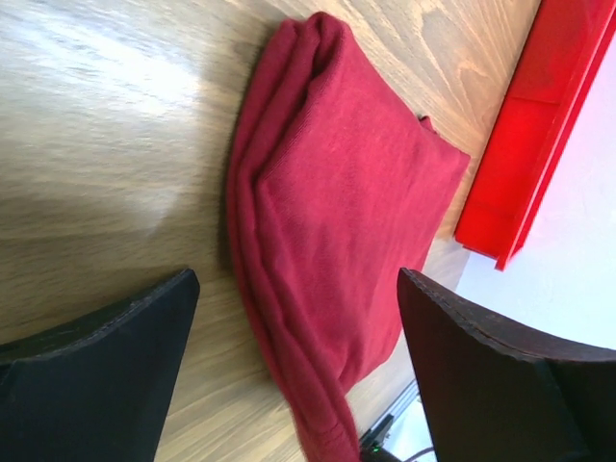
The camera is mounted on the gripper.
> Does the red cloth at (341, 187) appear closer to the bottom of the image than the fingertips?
No.
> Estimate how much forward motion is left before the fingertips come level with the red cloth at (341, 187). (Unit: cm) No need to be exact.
About 5 centimeters.
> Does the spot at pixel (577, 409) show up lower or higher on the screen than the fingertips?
The spot at pixel (577, 409) is lower in the picture.
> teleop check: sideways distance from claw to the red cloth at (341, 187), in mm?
Maybe 20 millimeters to the right.
